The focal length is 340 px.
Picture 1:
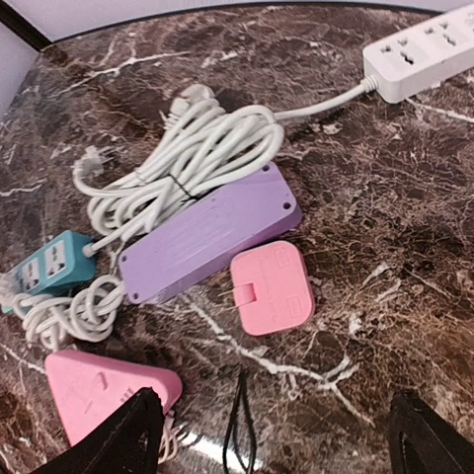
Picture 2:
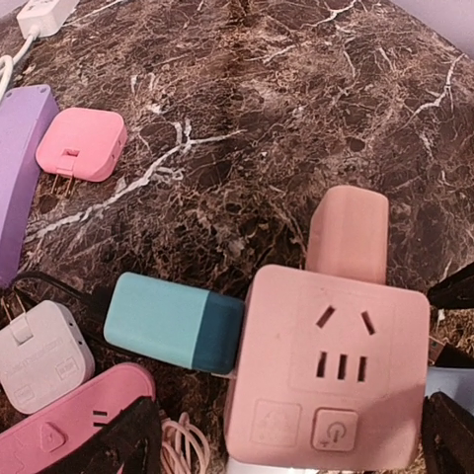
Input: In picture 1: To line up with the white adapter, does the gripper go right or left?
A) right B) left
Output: A
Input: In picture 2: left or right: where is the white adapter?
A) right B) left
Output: B
